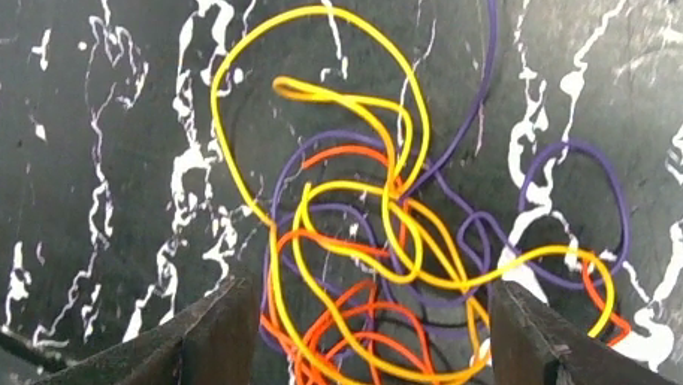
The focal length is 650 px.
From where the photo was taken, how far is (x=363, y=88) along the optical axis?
0.235m

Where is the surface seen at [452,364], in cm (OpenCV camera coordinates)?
(4.1, 6.4, 23.5)

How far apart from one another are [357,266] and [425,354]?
4.1 centimetres

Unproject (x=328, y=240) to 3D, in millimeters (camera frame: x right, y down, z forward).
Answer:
(-4, 18, 234)

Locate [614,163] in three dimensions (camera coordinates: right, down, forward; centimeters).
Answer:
(9.0, -1.0, 20.7)

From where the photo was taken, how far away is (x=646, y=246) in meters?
0.206

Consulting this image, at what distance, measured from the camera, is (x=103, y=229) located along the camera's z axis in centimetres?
28.5

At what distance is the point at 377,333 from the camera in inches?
9.13

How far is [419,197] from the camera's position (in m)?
0.232

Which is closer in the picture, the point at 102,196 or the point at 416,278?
the point at 416,278

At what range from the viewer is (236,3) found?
25.0 cm

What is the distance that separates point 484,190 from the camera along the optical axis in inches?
8.80

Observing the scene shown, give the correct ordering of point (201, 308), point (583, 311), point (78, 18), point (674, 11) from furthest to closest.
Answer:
1. point (78, 18)
2. point (583, 311)
3. point (674, 11)
4. point (201, 308)

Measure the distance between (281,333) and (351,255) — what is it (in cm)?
4.3

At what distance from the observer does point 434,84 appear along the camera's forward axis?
0.226 metres

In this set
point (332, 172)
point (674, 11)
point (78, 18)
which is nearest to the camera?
point (674, 11)

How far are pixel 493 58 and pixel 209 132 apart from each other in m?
0.113

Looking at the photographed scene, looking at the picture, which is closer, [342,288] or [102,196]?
[342,288]

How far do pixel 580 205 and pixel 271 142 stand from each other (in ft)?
0.381

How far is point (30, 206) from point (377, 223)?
16.0 centimetres

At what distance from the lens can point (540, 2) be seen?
0.210 metres

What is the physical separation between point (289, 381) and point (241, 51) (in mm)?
130

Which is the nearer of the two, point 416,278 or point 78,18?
point 416,278
